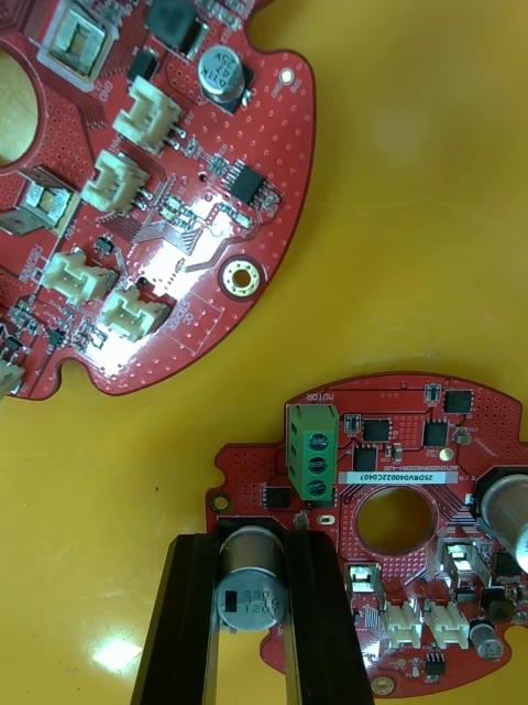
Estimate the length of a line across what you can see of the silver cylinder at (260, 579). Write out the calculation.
Physical size ≈ 1.4 cm
Edge pixels: (219, 579), (284, 579)
Size in pixels = 284 - 219 = 65 px
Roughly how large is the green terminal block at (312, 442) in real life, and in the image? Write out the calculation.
Physical size ≈ 2.1 cm
Edge pixels: (312, 404), (312, 500)
Size in pixels = 500 - 404 = 96 px
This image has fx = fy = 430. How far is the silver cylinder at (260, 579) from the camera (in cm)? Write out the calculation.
Depth = focal length × physical size / size in pixels = 430 × 1.4 / 65 = 9.3 cm
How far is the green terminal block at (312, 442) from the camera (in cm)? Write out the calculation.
Depth = focal length × physical size / size in pixels = 430 × 2.1 / 96 = 9.4 cm
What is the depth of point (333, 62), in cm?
7.6
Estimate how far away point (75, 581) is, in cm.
12.0
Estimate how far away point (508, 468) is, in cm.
10.4
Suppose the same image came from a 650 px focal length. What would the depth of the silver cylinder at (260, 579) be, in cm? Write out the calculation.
Depth = focal length × physical size / size in pixels = 650 × 1.4 / 65 = 14.0 cm
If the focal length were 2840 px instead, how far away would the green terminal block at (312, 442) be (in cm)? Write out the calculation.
Depth = focal length × physical size / size in pixels = 2840 × 2.1 / 96 = 62.1 cm
